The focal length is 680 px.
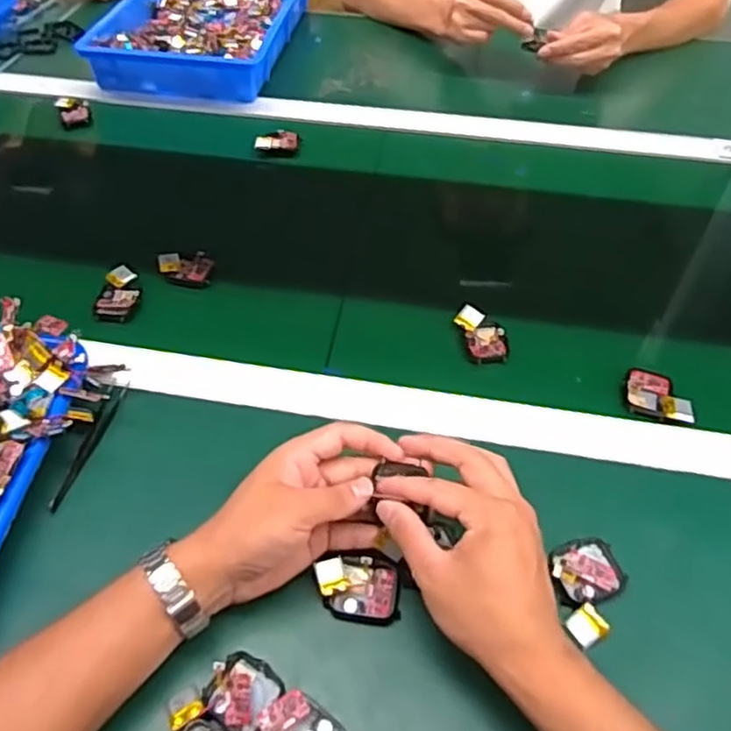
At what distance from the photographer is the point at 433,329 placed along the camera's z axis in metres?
0.610

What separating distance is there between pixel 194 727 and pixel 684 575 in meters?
0.326

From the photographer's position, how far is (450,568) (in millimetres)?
402

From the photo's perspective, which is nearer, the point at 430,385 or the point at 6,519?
the point at 6,519

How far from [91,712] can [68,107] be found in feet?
2.265

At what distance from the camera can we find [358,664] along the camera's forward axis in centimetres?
44.6

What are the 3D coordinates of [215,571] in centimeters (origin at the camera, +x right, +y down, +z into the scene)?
(-8.9, 11.8, 41.2)

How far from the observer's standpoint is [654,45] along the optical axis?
93.5cm

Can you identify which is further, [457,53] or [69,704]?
[457,53]

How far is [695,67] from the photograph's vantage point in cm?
100.2

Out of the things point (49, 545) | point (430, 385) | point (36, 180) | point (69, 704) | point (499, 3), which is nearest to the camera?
point (69, 704)

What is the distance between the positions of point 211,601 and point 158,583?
0.035 m

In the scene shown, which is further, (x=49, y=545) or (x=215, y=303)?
(x=215, y=303)

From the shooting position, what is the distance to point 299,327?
61.8cm

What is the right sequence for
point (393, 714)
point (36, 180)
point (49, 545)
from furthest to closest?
point (36, 180), point (49, 545), point (393, 714)

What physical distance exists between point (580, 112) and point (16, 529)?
0.771m

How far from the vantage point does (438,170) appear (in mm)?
778

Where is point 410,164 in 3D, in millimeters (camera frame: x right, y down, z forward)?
(53, -241, 787)

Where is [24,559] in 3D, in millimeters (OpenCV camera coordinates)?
(-237, 132, 481)

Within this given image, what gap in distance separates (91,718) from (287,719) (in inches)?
4.18

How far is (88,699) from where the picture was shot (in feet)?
1.253

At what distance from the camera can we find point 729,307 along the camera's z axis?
88.5 cm

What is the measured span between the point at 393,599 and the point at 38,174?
120.1 centimetres
